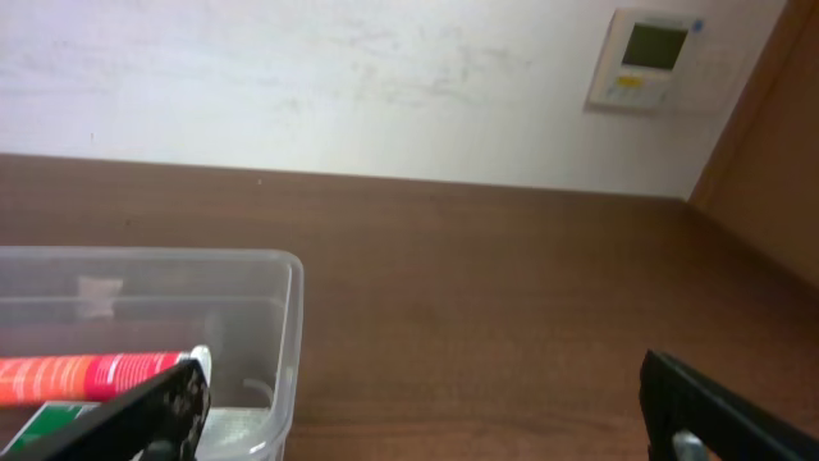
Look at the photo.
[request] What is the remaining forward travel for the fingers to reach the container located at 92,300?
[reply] Projected onto the approach axis, the distance from the fingertips to the container located at 92,300 comes to 0.148 meters.
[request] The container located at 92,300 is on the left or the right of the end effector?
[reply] Relative to the end effector, the container located at 92,300 falls on the left.
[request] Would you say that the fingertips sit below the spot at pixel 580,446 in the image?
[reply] No.
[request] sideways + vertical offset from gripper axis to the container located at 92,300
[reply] The alignment correction needed for the container located at 92,300 in the tool frame is 0.202 meters left and 0.080 meters down.
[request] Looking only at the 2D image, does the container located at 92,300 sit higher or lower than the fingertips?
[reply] The container located at 92,300 is higher in the 2D image.
